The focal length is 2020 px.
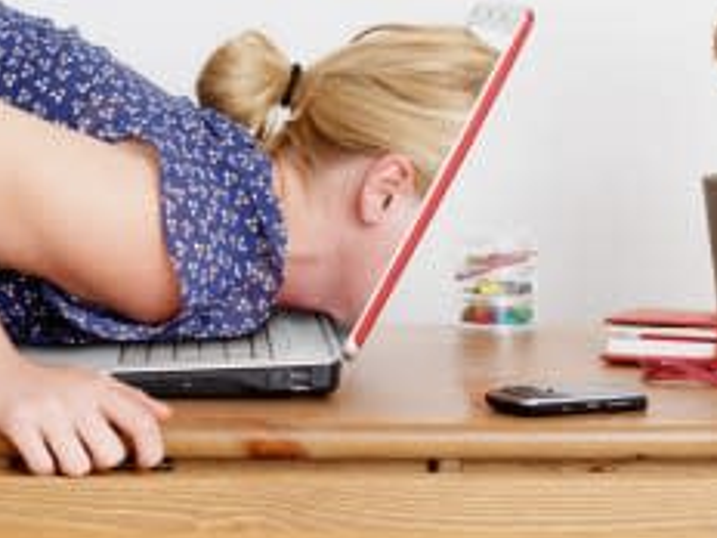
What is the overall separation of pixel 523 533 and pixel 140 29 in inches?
41.0

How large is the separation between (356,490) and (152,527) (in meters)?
0.14

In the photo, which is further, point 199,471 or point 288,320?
point 288,320

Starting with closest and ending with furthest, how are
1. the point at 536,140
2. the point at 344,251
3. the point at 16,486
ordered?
the point at 16,486, the point at 344,251, the point at 536,140

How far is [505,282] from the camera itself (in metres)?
1.99

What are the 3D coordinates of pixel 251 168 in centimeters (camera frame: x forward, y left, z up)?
(153, 8, 8)

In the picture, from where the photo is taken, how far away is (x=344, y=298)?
1635 millimetres

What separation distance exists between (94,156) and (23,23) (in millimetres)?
155

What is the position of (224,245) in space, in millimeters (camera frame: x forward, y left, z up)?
(1501, 100, 17)

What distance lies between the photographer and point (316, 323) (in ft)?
5.43

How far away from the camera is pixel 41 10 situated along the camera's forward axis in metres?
2.27

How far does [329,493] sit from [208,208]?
9.5 inches

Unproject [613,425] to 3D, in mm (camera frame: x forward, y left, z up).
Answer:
(1430, -175, -108)

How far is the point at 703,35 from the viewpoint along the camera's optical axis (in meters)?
2.30

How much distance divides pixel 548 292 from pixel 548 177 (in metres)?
0.13

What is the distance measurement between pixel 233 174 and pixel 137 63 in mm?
787

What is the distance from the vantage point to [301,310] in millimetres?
1701

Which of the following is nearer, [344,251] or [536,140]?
[344,251]

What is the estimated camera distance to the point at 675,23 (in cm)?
230

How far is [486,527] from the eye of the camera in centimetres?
138

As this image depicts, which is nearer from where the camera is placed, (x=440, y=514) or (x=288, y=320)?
(x=440, y=514)

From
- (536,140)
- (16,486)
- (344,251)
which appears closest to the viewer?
(16,486)

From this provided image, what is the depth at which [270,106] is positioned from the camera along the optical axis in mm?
1654
